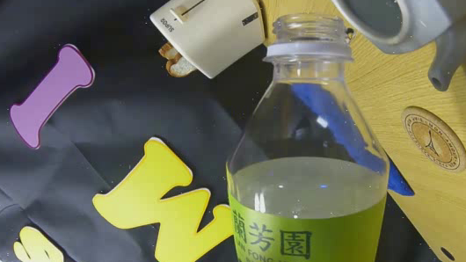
farther item, the surface at x=439, y=112 vs the surface at x=218, y=104 = the surface at x=218, y=104
foreground pick, the surface at x=324, y=184 vs the surface at x=220, y=163 = the surface at x=324, y=184
the surface at x=246, y=250 depth from viewpoint = 3.8 inches
the surface at x=252, y=257 to the surface at x=218, y=104 straight line = 22.0 inches
camera range to the surface at x=141, y=154 = 26.2 inches
the surface at x=252, y=257 z distance from camera = 3.7 inches
measured distance the surface at x=324, y=184 to the surface at x=439, y=112 = 9.5 inches
